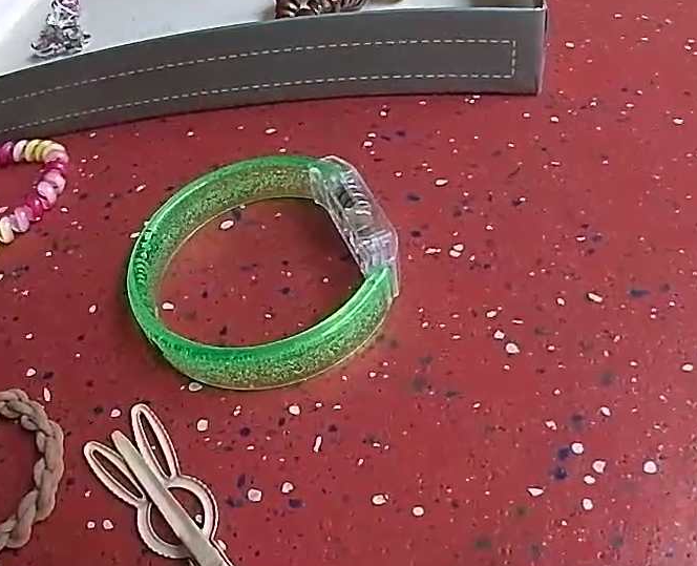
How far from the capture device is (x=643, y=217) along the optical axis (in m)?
0.186

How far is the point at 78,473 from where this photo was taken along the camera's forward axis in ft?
0.495

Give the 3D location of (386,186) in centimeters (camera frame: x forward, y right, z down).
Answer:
(20.4, 1.2, -3.1)

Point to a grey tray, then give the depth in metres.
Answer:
(219, 69), 0.227 metres

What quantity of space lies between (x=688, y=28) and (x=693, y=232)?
147mm

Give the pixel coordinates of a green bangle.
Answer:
(261, 274)

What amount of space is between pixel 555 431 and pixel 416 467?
3.5cm

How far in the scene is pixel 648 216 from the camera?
186mm

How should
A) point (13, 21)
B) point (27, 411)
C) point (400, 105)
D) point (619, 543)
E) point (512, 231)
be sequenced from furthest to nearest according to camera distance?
1. point (13, 21)
2. point (400, 105)
3. point (512, 231)
4. point (27, 411)
5. point (619, 543)

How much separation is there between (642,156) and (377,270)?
0.111 metres

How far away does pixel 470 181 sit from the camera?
0.201 m

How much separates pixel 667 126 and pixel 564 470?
0.145m

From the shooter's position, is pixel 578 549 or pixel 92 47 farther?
pixel 92 47

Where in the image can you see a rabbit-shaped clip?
(167, 500)

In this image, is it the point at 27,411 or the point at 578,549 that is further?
the point at 27,411

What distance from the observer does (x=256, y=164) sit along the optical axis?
0.195 metres

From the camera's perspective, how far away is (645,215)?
0.187m

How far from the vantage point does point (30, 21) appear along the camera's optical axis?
345mm

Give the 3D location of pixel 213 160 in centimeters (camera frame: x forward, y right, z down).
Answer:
(22.3, -4.7, -4.4)

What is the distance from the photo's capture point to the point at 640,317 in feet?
0.536
